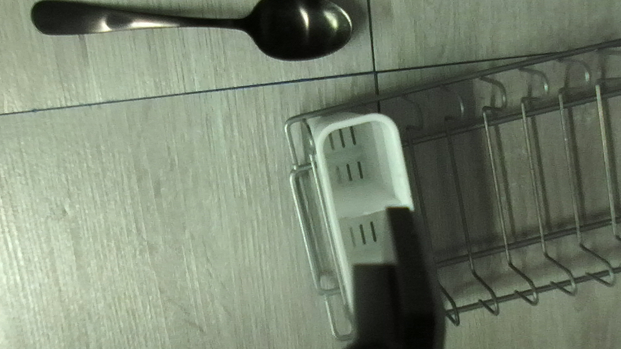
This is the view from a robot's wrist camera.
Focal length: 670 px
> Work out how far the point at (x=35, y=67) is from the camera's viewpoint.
Close to 0.433 meters.
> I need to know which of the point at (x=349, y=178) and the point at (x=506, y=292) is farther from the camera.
the point at (x=506, y=292)
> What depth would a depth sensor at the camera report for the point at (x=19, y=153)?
Around 0.440 meters.
